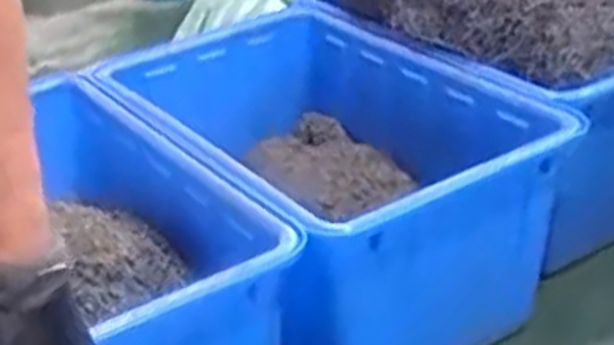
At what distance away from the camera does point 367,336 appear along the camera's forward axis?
132.5 cm

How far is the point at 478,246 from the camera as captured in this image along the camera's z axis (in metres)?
1.36

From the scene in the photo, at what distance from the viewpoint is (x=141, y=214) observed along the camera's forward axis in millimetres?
1405

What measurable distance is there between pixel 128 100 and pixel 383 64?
1.349 feet

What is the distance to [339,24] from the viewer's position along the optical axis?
65.13 inches

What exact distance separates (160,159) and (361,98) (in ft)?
1.35

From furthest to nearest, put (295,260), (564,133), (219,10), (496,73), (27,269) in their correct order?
(219,10)
(496,73)
(564,133)
(295,260)
(27,269)

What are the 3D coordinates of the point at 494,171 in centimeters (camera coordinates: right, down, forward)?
(24.8, -0.1, 130.6)

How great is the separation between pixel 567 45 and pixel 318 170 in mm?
430

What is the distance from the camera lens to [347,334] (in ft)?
4.12

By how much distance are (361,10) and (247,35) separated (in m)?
0.22

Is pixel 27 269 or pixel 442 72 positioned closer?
pixel 27 269

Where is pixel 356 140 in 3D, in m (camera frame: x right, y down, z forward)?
(0.084, -0.055, 1.665)

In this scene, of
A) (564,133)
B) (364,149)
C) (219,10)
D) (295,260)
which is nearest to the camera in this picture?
(295,260)

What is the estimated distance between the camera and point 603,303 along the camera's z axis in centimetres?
155.8

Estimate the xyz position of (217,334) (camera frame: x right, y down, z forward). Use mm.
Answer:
(-102, 186, 1111)

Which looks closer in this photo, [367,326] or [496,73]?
[367,326]

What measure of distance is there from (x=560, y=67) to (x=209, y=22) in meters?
0.71

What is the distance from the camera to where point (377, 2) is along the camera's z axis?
159.4 cm

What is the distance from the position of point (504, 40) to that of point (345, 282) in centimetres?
52.0

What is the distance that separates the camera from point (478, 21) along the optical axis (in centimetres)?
149.7

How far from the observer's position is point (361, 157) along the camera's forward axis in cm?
163.7

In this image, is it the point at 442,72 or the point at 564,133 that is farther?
the point at 442,72
